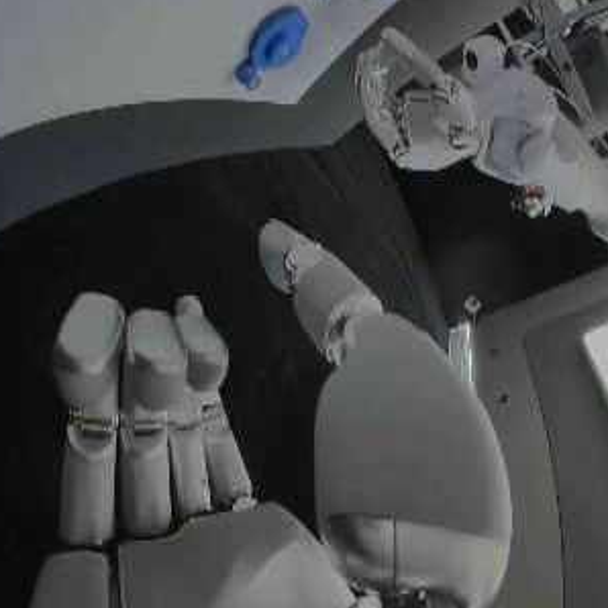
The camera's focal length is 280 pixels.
hey which is further back, the surface at x=82, y=164 or the surface at x=460, y=241 Answer: The surface at x=460, y=241.
Tell me how far into the scene the surface at x=74, y=72 sits, measured from the camera. Answer: 11.2 cm.
Report the point-to-point distance between the surface at x=188, y=78 and the surface at x=245, y=107. Answer: 13.2 cm.
the camera and the surface at x=188, y=78 more than 50 cm apart? Yes or no? Answer: No.
